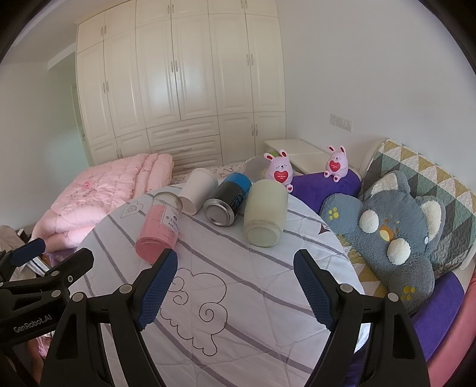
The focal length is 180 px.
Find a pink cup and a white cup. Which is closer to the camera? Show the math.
Pink cup: pixel (159, 233), depth ≈ 26.1 cm
White cup: pixel (200, 186), depth ≈ 38.9 cm
Comparison: 26.1 < 38.9
Closer to the camera: pink cup
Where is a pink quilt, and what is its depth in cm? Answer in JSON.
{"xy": [101, 188], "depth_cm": 93.7}
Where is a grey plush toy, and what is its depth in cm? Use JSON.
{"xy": [389, 223], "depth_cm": 48.5}
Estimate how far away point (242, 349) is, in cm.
16.0
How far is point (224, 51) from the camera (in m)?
1.418
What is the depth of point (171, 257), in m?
0.103
